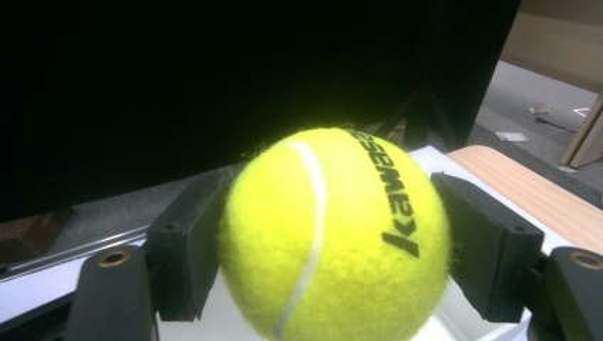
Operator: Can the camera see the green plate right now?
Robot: Nope.
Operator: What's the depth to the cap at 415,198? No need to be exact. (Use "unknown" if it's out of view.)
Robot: unknown
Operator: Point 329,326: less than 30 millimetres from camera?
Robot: Nope.
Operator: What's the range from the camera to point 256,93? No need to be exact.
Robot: ~1110 millimetres.
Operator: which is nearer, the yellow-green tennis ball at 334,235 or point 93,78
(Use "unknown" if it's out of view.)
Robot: The yellow-green tennis ball at 334,235.
